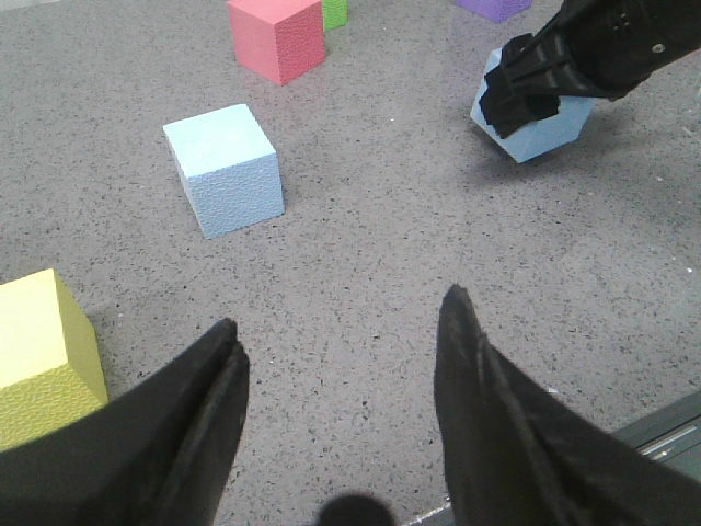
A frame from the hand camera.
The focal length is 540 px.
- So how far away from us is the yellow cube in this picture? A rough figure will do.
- It's about 10 in away.
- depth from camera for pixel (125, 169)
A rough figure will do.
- Somewhere near 17 in.
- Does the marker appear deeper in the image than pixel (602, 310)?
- This image doesn't seem to have a marker in it.
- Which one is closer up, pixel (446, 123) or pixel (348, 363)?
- That would be pixel (348, 363).
